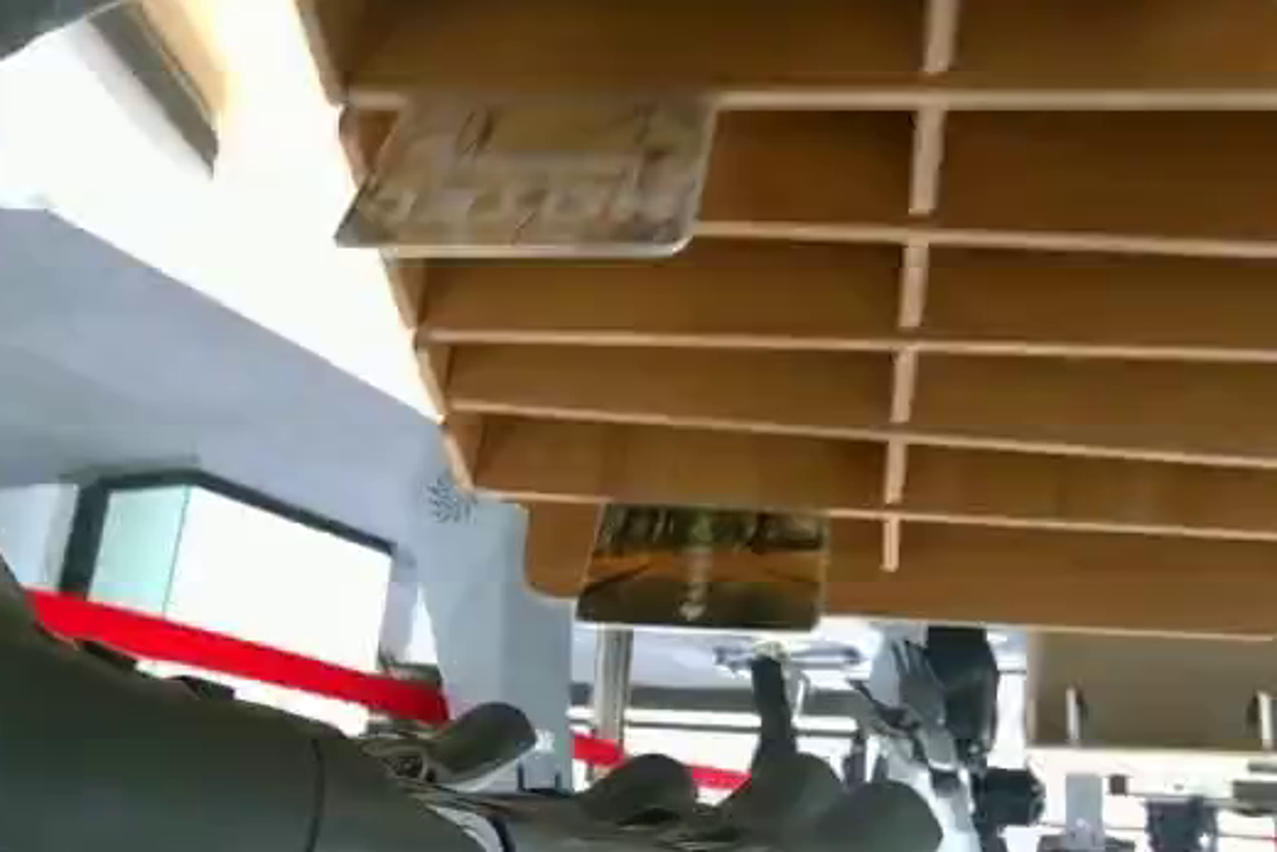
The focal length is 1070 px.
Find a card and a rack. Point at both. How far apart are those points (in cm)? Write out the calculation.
Card: at (708, 563), depth ≈ 25.0 cm
Rack: at (1135, 283), depth ≈ 20.8 cm
Offset in the image plane ≈ 10.0 cm
Depth offset = 25.0 - 20.8 = 4.2 cm
Straight-line distance = √(offset in the image plane² + depth offset²) = √(10.0² + 4.2²) = 10.8 cm
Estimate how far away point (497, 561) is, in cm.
151.3
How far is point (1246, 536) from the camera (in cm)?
23.6
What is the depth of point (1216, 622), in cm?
25.6
